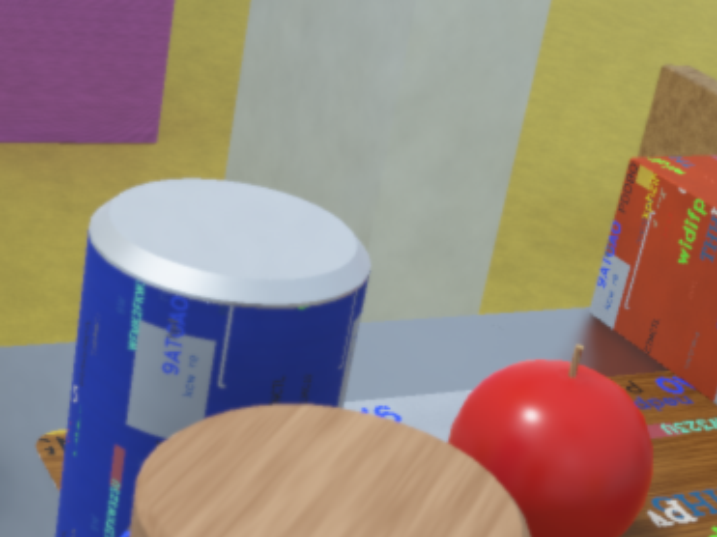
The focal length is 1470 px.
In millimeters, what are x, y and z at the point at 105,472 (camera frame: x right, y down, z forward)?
(-59, 47, 343)

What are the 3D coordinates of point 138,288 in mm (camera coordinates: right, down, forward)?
(-48, 4, 323)

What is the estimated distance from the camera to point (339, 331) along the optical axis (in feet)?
1.11

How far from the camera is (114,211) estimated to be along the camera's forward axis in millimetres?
342

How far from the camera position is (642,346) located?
621mm

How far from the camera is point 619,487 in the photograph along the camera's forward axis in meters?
0.43

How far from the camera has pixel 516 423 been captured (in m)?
0.43

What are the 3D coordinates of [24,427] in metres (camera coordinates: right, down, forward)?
(-0.108, 0.052, 0.482)

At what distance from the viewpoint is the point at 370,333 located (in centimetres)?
59.2

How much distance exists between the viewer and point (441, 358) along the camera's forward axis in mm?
582

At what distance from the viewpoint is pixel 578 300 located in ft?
9.53

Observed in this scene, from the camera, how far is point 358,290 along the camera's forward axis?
13.35 inches
